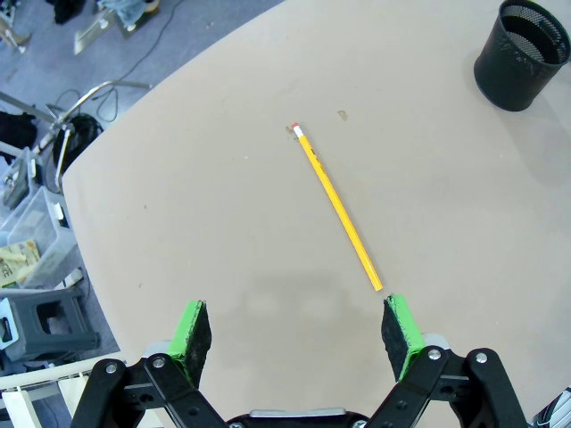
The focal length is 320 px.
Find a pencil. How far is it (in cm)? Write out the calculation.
Position in the image: (338, 208)
Opposite edges: (296, 123), (380, 289)
Apparent size = sqrt((380 - 296)^2 + (289 - 123)^2) = 186 px
Actual size: about 18.5 cm
Distance from the camera = focal length * actual size / apparent size = 320 * 18.5 / 186 = 31.8 cm
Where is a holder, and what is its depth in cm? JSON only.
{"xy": [522, 53], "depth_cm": 19.4}
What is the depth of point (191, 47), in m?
1.43
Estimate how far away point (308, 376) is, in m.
0.29
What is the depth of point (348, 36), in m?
0.33
